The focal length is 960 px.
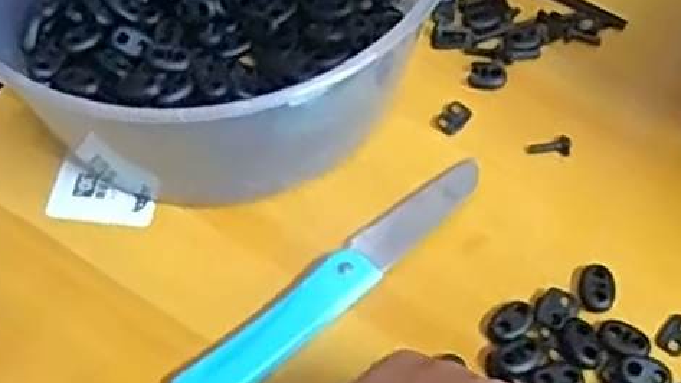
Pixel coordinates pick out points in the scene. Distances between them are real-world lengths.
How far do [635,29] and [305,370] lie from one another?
248 millimetres

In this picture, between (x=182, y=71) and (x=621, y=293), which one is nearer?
(x=621, y=293)

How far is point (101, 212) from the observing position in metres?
0.441

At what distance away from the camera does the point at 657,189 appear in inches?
17.31

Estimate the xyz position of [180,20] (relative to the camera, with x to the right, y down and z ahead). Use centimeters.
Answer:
(-8.0, -8.5, 48.0)

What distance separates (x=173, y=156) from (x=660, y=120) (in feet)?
0.762

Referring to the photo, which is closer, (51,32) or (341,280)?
(341,280)

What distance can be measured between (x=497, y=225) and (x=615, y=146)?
75 millimetres

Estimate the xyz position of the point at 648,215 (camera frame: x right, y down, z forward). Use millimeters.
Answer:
(139, 11, 431)

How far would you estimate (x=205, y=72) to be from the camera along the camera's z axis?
0.455 m

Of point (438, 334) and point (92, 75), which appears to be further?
point (92, 75)

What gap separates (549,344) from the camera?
39.2 centimetres

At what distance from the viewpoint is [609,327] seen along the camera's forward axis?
39.7 cm

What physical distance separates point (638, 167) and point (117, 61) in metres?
0.251

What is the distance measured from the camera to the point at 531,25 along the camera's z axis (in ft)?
1.613

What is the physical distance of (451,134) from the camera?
18.01 inches

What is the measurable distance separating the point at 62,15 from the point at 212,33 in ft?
0.244

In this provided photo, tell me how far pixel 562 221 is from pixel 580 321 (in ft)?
0.168

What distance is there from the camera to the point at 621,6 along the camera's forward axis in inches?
19.68

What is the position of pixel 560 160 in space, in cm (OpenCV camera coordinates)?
(10.3, -1.5, 44.8)

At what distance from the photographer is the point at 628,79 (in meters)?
0.474
